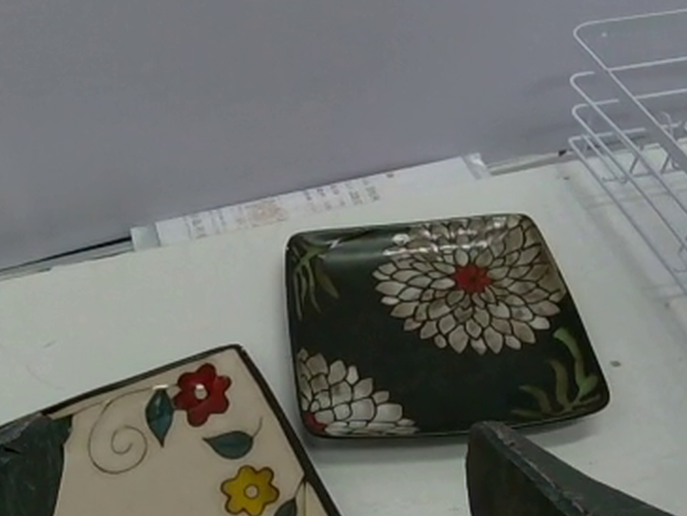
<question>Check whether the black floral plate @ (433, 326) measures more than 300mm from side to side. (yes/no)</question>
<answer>no</answer>
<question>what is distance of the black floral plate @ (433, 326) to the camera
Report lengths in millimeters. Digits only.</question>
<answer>524</answer>
